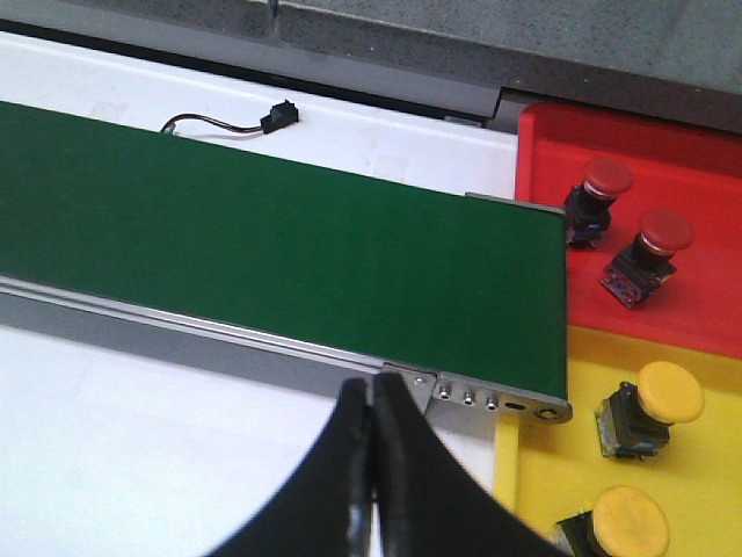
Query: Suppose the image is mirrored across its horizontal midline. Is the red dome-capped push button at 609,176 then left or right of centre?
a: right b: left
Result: a: right
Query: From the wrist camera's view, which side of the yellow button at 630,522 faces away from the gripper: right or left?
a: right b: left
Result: a: right
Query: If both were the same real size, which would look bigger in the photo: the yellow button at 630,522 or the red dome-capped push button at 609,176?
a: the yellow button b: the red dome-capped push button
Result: a: the yellow button
